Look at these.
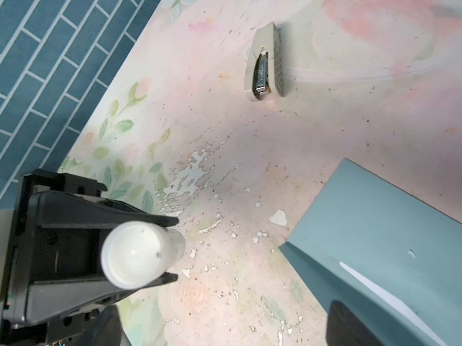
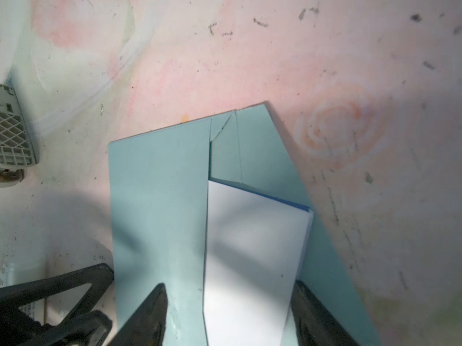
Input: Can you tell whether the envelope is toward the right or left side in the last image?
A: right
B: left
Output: B
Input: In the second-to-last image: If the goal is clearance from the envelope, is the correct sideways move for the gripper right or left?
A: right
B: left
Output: B
